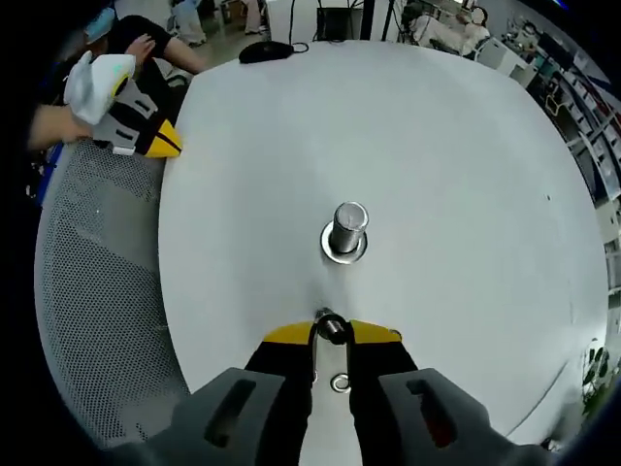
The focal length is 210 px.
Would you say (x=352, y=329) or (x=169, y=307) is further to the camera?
(x=169, y=307)

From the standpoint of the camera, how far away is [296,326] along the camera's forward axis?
0.099 meters

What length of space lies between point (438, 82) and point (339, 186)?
33.4cm

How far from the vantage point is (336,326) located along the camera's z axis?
115mm

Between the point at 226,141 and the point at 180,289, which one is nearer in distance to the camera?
the point at 180,289

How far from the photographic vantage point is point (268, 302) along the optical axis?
0.529ft

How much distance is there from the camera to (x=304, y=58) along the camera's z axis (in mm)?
283

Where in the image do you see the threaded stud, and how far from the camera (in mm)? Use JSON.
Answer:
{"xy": [331, 328], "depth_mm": 115}

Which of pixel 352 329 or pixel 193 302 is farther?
pixel 193 302

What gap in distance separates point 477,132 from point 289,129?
29.0 centimetres

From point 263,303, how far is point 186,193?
151 millimetres

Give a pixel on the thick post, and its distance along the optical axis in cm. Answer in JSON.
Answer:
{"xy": [346, 231], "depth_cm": 11.2}

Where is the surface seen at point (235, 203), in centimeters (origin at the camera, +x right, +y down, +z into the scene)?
(-8.5, -2.9, 18.9)

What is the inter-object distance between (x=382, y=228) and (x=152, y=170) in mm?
301

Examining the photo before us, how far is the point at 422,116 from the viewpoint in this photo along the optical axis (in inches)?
9.03

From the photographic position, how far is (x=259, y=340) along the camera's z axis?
0.495 ft

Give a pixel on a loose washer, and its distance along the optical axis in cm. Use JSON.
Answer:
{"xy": [340, 382], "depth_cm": 13.9}

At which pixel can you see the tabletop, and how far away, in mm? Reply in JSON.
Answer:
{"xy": [466, 175], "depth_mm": 200}

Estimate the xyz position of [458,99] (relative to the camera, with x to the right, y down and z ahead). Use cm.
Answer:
(25.1, -24.5, 25.4)

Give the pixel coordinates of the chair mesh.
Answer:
(97, 291)

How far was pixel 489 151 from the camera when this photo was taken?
216mm

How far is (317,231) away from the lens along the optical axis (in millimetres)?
180
